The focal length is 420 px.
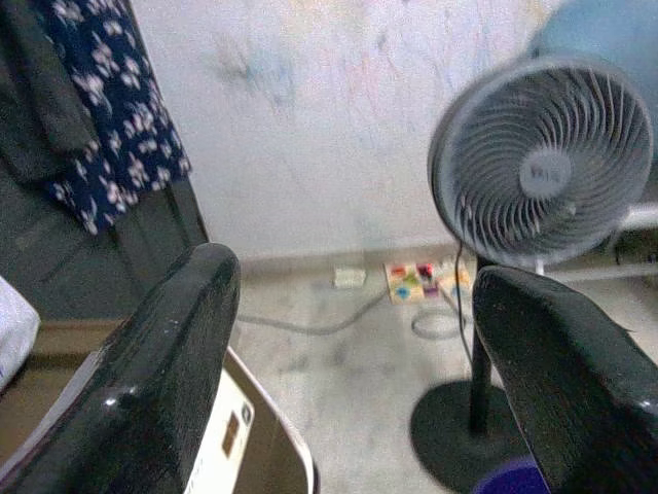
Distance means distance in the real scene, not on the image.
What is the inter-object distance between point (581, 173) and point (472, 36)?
31.81 inches

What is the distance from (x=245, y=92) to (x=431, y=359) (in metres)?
0.938

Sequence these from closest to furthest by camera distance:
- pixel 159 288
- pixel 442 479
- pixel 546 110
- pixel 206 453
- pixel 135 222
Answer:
pixel 159 288 < pixel 206 453 < pixel 546 110 < pixel 442 479 < pixel 135 222

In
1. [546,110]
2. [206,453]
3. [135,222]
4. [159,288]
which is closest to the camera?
[159,288]

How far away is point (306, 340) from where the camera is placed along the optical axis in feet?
4.072

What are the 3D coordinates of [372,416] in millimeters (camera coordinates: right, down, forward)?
(103, 397, 1010)

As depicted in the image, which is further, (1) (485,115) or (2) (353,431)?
(2) (353,431)

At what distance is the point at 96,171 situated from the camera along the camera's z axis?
85.6 cm

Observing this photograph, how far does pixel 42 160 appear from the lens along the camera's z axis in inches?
29.62

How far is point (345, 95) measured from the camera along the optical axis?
124.9 centimetres

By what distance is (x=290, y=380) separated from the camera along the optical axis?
112.0 centimetres

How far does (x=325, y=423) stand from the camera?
39.56 inches

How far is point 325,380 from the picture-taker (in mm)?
1111

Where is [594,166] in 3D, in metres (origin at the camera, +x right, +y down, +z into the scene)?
(0.340, -0.109, 0.534)

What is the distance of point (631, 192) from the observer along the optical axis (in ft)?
1.767

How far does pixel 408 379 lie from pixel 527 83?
796 millimetres

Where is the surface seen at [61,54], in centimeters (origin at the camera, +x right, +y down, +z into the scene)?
(-51.9, -38.2, 81.0)

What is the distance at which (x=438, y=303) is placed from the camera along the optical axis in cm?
132.3

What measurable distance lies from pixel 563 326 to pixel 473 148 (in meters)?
0.509

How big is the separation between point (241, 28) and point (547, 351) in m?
1.305

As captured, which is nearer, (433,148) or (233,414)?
(233,414)

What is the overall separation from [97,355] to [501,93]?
0.549m

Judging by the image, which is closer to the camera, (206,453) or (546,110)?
(206,453)
